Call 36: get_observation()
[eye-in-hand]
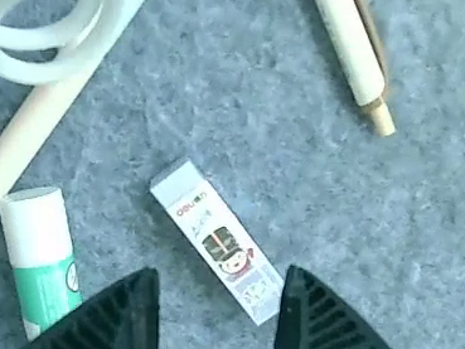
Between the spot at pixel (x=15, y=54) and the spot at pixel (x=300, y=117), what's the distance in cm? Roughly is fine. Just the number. 10
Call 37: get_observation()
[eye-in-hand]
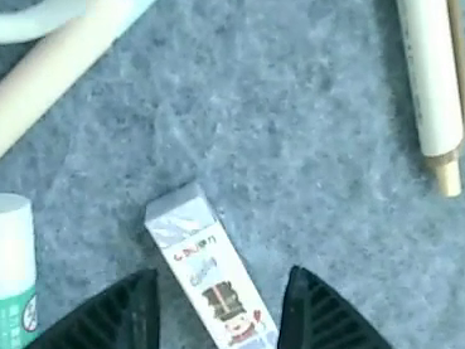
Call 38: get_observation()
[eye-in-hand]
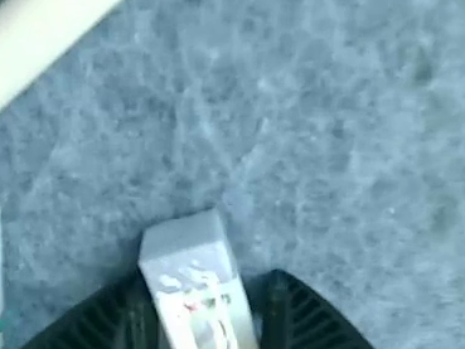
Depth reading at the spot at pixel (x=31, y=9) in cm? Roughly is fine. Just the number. 9
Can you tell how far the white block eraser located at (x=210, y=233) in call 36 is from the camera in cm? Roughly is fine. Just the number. 18
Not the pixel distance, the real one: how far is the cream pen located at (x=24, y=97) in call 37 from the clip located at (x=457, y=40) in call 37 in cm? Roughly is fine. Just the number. 11
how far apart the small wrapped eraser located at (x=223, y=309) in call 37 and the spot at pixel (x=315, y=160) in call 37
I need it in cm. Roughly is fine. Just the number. 5
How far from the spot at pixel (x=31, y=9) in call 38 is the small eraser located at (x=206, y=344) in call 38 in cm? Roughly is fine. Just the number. 6
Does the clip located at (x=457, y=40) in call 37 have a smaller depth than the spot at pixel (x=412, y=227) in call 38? no
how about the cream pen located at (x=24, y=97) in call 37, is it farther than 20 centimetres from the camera no
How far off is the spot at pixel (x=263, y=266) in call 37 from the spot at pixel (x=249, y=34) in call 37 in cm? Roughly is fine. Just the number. 6
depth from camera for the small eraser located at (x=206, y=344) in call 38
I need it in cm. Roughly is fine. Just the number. 10
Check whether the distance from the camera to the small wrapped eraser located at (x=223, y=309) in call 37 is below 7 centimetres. no
